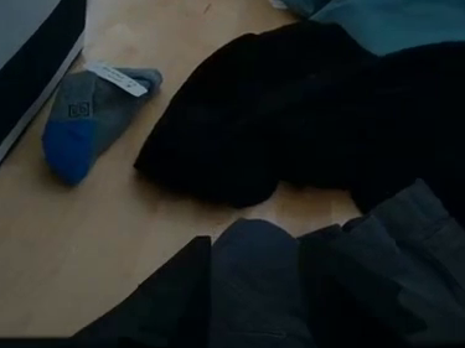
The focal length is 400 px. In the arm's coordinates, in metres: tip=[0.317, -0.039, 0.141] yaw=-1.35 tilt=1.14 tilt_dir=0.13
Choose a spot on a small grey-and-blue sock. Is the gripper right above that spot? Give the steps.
Small grey-and-blue sock: pixel (87, 114)
Where the gripper would land: below the image
Error right in the image: about -0.090 m
Error up in the image: about 0.179 m
Image right, in the arm's axes = (cos(yaw), sin(yaw)) = (cos(-1.35), sin(-1.35)) = (0.219, -0.976)
Image up, in the arm's axes = (-sin(yaw), cos(yaw)) = (0.976, 0.219)
Move = error right * image right + error up * image up = -0.090 * (0.219, -0.976) + 0.179 * (0.976, 0.219) = (0.155, 0.127) m
Target = tip + move = (0.317, -0.039) + (0.155, 0.127) = (0.472, 0.088) m
Distance to move = sqrt(0.155^2 + 0.127^2) = 0.200 m
Lined up (within 0.02 m)? 0.200 >= 0.02, so no
